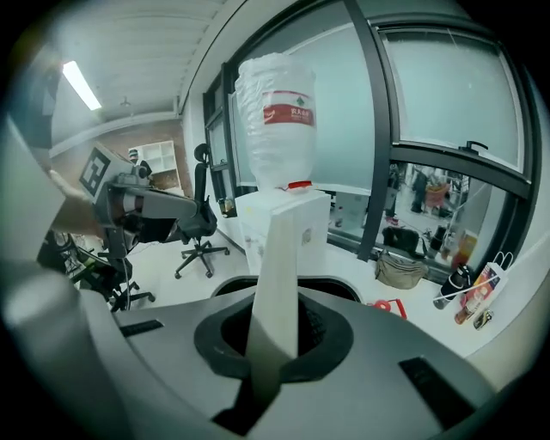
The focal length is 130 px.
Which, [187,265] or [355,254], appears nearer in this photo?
[355,254]

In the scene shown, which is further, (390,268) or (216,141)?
(216,141)

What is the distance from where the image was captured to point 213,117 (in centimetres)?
162.3

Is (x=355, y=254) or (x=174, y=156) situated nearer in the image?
(x=355, y=254)

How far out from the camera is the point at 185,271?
122.8 cm

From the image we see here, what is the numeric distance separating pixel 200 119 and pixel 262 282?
3.002 m

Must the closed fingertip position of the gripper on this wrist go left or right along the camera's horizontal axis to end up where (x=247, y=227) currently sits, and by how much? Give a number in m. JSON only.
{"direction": "left", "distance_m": 0.113}

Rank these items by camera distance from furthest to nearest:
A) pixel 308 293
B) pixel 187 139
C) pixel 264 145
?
pixel 187 139 > pixel 264 145 > pixel 308 293

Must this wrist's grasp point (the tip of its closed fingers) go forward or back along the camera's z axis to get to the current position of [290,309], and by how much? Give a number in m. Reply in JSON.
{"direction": "back", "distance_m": 0.043}

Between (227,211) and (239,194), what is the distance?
308 millimetres

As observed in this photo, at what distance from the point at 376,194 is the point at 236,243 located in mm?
1513

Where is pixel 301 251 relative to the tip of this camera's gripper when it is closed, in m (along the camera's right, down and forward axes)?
(0.090, 0.058, 0.346)

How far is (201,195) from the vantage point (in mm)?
1060

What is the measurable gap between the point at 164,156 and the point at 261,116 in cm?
333.1

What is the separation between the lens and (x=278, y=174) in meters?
0.405

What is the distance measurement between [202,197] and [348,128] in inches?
49.43

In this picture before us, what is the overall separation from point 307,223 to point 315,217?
0.052 m

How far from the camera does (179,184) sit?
263.8 centimetres

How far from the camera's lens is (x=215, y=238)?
1.878 m

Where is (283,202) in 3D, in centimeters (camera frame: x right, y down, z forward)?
(1.6, -5.4, 38.5)

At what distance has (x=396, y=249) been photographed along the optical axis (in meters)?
0.723

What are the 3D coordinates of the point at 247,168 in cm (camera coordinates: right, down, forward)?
(-38.7, -64.6, 153.8)

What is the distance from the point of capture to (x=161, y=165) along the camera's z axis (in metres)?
2.203

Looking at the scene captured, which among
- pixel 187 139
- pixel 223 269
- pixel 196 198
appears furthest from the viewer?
pixel 187 139

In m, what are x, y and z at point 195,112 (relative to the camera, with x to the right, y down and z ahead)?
(-1.532, -2.014, 1.747)

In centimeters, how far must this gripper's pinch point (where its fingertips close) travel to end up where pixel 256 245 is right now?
40.6

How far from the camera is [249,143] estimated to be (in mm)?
385
